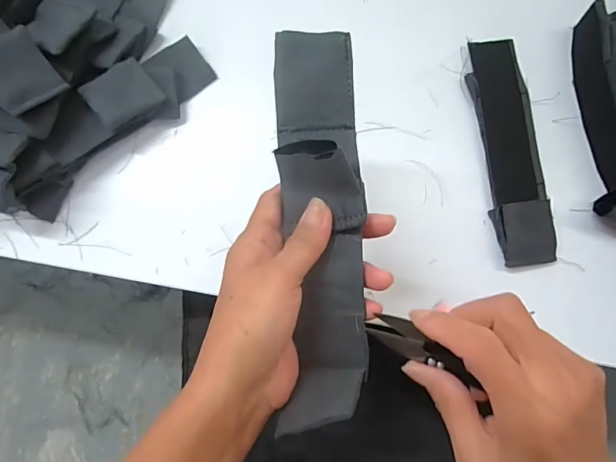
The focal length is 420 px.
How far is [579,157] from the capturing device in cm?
36.4

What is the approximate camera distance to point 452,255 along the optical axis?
355 millimetres

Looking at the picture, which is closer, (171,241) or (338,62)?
(338,62)

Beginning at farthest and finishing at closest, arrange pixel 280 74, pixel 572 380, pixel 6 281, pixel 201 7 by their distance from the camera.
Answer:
pixel 6 281 > pixel 201 7 > pixel 280 74 > pixel 572 380

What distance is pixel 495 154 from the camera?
0.353 m

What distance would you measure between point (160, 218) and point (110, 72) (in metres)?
0.123

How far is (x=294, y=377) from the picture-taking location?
23.0 centimetres

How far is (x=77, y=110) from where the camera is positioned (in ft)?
1.130

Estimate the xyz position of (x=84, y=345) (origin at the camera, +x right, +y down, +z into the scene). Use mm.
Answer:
(-599, 308, 1157)

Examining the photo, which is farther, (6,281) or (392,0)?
(6,281)

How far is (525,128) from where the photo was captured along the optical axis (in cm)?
36.2

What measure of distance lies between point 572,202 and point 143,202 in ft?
1.217

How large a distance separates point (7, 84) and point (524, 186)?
1.324ft

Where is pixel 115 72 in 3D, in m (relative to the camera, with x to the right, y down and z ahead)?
(-0.156, -0.129, 0.349)

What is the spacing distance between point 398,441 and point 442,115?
27.6 centimetres

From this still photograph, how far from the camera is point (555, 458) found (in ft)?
0.564

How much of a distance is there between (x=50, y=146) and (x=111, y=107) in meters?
0.055

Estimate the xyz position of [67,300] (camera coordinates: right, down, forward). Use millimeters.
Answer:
(-648, 188, 1163)

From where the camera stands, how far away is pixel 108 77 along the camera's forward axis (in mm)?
347

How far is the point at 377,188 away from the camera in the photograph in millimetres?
367

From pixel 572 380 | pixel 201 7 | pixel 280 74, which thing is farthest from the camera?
pixel 201 7

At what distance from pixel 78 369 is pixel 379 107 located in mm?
1120

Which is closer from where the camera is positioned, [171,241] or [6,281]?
[171,241]
